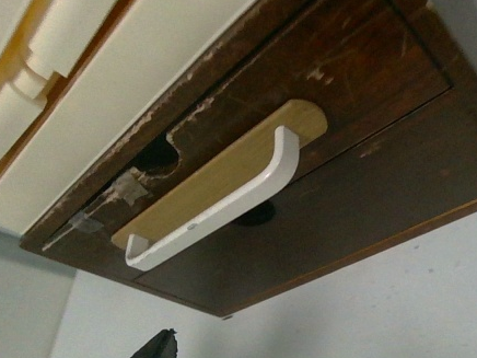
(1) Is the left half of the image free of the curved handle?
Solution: No.
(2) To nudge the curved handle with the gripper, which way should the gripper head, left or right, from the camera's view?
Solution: Left.
